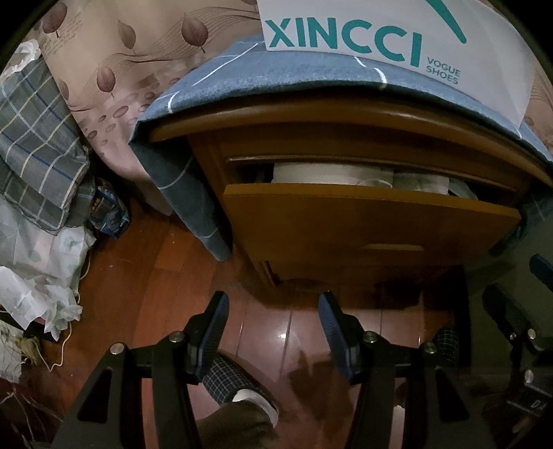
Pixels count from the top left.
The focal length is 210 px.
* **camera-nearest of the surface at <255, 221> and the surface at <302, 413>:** surface at <255, 221>
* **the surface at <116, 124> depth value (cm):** 39.3
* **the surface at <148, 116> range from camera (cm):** 10.6
